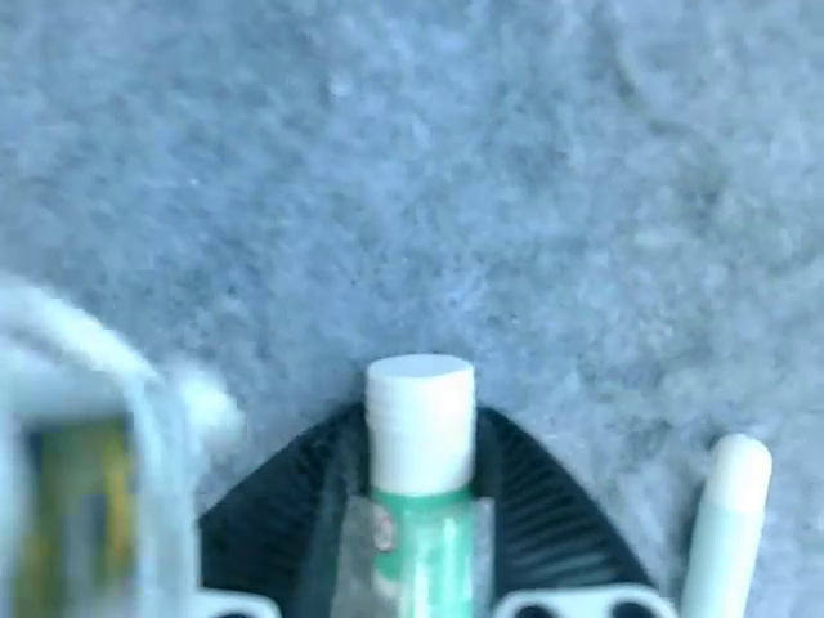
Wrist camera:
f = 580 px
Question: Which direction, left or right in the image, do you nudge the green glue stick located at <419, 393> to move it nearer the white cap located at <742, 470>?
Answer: Right.

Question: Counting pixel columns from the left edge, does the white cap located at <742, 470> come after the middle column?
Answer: Yes.

